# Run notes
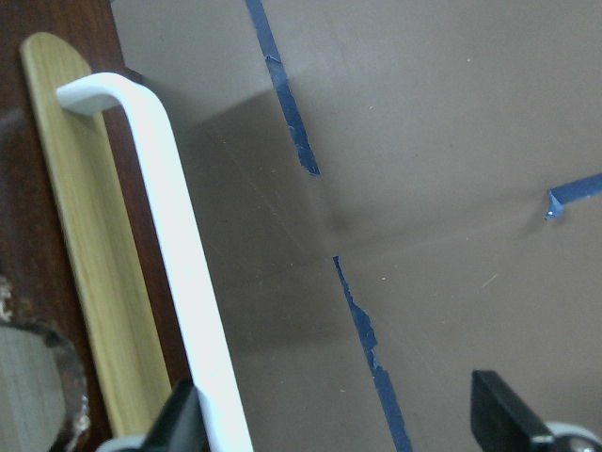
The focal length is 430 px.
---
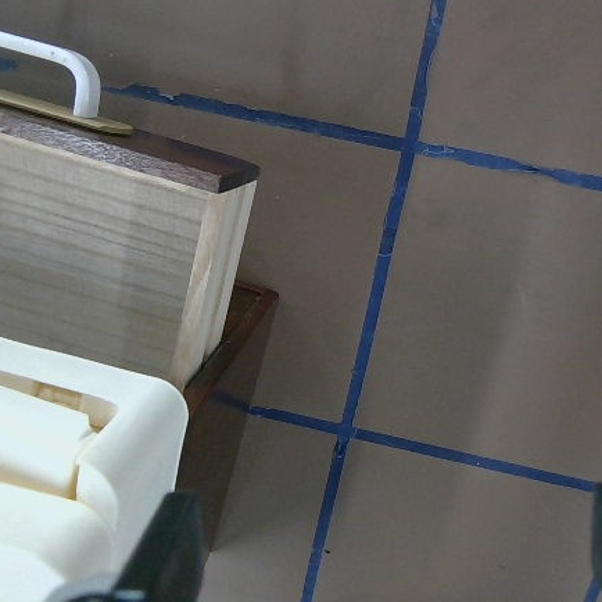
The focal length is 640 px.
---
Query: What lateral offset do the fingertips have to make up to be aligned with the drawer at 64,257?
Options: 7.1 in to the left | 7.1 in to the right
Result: 7.1 in to the left
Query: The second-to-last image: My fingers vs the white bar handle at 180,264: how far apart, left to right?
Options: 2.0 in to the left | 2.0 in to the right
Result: 2.0 in to the left
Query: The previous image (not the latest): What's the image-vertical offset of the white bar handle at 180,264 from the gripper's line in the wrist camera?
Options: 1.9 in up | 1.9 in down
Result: 1.9 in up
